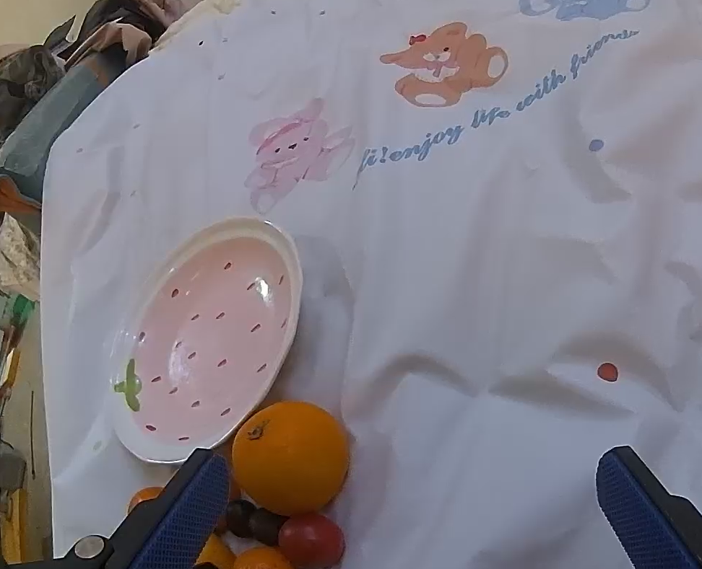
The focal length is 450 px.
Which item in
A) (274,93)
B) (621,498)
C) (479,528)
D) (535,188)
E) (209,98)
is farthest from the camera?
(209,98)

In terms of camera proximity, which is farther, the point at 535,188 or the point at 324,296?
the point at 324,296

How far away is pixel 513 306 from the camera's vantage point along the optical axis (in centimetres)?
21.4

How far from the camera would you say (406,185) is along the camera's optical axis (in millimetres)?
298

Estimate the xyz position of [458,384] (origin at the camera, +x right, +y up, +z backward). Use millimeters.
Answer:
(53, -49, -211)

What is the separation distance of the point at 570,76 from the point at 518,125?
0.07 meters

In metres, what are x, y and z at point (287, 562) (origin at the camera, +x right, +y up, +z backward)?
(-0.036, -0.136, -0.188)

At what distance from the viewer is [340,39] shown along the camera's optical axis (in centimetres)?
48.6

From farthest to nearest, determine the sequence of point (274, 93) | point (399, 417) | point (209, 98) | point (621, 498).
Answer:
point (209, 98) > point (274, 93) > point (399, 417) > point (621, 498)

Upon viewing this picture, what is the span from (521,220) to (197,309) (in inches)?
10.25

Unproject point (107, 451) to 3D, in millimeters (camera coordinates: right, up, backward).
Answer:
(-197, -124, -297)

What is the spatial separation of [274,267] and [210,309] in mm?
71

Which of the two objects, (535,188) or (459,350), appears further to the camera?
(535,188)

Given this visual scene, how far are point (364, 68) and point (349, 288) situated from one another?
0.27 m

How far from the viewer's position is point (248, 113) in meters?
0.49

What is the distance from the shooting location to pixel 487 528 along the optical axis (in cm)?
16.2

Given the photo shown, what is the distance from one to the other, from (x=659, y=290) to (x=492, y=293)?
0.09m

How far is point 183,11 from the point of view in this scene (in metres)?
1.14

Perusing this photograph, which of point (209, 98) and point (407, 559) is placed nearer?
point (407, 559)

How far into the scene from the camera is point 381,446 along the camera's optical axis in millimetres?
214

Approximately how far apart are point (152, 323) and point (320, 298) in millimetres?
172

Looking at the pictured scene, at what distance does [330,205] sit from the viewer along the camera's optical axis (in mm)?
333

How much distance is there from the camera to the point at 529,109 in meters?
0.29
